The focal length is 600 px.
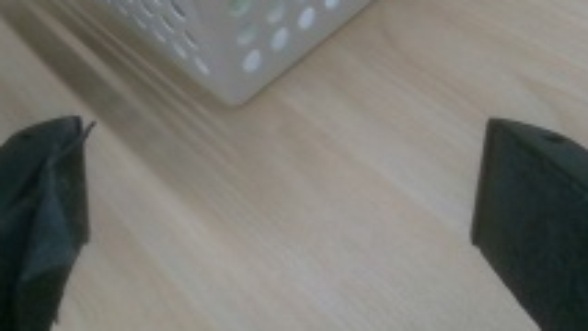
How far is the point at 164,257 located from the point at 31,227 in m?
0.147

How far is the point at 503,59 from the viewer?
0.809 feet

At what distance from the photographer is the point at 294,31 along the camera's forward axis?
24.0 cm

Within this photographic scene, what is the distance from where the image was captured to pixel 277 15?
0.750 ft

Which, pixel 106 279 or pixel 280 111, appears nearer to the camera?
pixel 106 279

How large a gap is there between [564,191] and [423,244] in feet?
0.422

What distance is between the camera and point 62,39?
289 millimetres

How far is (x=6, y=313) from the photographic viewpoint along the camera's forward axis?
2.65 inches

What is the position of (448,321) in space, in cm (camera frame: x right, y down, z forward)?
(4.6, 4.7, 19.5)

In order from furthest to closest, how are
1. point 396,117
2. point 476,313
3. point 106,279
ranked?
point 396,117 → point 106,279 → point 476,313

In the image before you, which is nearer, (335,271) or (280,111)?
(335,271)

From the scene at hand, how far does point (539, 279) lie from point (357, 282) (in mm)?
117

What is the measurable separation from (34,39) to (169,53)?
8.5cm

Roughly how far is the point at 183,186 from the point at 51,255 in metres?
0.156

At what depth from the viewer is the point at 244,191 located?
8.98 inches

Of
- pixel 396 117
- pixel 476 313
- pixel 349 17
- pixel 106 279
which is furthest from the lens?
pixel 349 17

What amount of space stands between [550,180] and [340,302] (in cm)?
12.5

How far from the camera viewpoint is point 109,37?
0.936ft

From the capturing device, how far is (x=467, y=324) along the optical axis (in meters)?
0.193

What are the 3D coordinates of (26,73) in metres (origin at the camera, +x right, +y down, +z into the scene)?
(-0.131, -0.045, 0.279)

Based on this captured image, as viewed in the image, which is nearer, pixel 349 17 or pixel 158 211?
pixel 158 211

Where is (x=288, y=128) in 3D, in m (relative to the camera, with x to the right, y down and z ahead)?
(-0.003, -0.015, 0.241)

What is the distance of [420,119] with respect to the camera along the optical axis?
236 mm
